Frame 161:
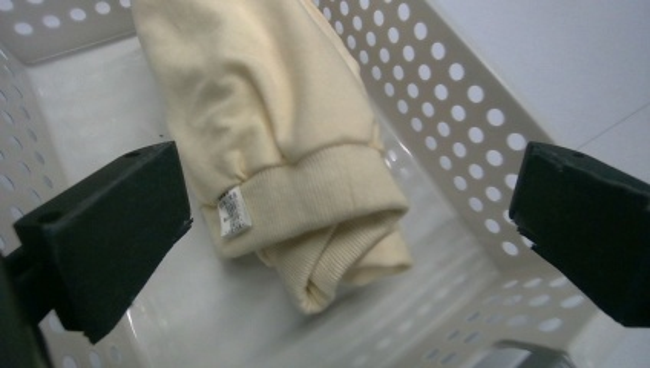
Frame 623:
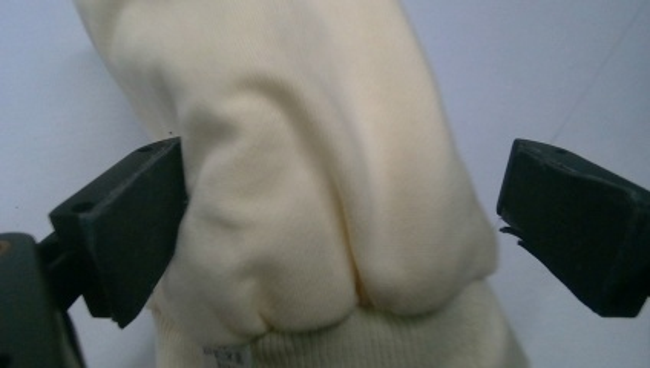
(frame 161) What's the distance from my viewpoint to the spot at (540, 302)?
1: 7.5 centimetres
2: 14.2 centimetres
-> 2
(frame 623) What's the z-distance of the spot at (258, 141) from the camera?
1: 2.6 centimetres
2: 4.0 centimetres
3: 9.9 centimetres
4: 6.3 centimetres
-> 4
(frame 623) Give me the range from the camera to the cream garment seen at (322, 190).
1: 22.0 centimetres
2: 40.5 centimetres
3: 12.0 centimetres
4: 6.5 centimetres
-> 4
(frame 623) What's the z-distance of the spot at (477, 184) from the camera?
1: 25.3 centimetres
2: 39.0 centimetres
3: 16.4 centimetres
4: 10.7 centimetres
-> 3
